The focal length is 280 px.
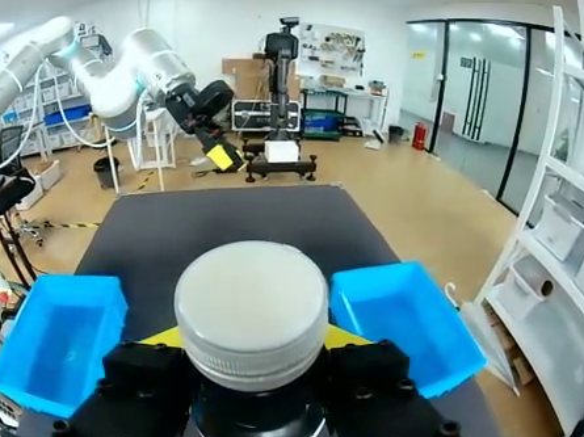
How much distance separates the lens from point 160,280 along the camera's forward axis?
18.05 inches

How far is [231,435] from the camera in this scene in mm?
76

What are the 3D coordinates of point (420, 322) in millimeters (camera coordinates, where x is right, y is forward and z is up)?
(223, 417, -175)

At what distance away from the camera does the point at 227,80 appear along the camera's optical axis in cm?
373.9

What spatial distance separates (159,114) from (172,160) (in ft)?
2.92

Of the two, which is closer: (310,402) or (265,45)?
(310,402)

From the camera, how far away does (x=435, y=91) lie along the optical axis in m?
3.61

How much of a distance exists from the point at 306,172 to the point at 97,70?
2312mm

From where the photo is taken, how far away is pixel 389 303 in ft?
1.48

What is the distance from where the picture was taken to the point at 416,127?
13.035 feet

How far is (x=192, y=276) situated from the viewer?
76 millimetres

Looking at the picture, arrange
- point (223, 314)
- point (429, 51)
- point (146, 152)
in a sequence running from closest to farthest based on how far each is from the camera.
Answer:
point (223, 314), point (146, 152), point (429, 51)

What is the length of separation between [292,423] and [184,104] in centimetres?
49.3

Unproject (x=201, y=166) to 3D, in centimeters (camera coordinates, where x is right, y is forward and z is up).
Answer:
(-97.1, 286.0, 57.3)

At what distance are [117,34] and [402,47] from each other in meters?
4.66

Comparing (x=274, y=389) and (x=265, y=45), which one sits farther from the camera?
(x=265, y=45)

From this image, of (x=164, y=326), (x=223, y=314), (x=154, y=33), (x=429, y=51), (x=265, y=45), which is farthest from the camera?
(x=429, y=51)

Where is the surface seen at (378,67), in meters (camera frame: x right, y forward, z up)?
(1.521, 4.080, 2.562)

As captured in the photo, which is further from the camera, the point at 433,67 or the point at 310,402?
the point at 433,67

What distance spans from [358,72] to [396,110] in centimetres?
101.7

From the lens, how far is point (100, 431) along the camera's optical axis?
0.04m

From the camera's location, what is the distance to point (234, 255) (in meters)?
0.08

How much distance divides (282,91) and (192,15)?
2.40m
